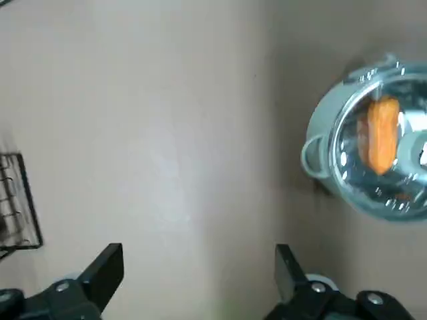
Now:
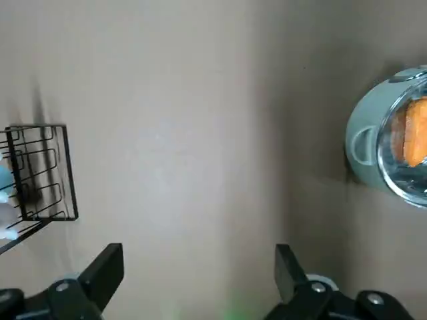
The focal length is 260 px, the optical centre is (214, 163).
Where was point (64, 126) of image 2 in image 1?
[19, 154]
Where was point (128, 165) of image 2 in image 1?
[86, 188]
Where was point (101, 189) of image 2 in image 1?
[62, 214]
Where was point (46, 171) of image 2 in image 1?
[7, 200]
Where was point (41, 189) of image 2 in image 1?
[3, 217]
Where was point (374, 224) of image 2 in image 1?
[351, 236]
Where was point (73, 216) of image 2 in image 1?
[36, 243]
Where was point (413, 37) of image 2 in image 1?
[370, 32]
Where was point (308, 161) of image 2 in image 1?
[271, 173]
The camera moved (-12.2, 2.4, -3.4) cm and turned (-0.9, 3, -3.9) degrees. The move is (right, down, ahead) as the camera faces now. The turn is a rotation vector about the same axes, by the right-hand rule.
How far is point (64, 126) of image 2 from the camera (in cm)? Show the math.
Match in image 1: (19, 154)
Lens distortion: small
With the camera's turn undone = (19, 154) rotated by (0.9, -3, 3.9) degrees = (-2, 135)
Parallax in x = -2 − 64 = -66 px
Pixels from centre = -2 − 214 = -216 px
Depth = (focal length × move right − pixels from centre × move ahead) ÷ parallax = (260 × (-12.2) − (-216) × (-3.4)) ÷ (-66) = (-3172 − 734.4) ÷ (-66) = -3906.4 ÷ (-66) = 59.2 cm
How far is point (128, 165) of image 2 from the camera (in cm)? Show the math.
Match in image 1: (86, 188)
Lens distortion: small
With the camera's turn undone = (86, 188) rotated by (0.9, -3, 3.9) degrees = (67, 175)
Parallax in x = 67 − 128 = -61 px
Pixels from centre = 67 − 214 = -147 px
Depth = (focal length × move right − pixels from centre × move ahead) ÷ parallax = (260 × (-12.2) − (-147) × (-3.4)) ÷ (-61) = (-3172 − 499.8) ÷ (-61) = -3671.8 ÷ (-61) = 60.2 cm
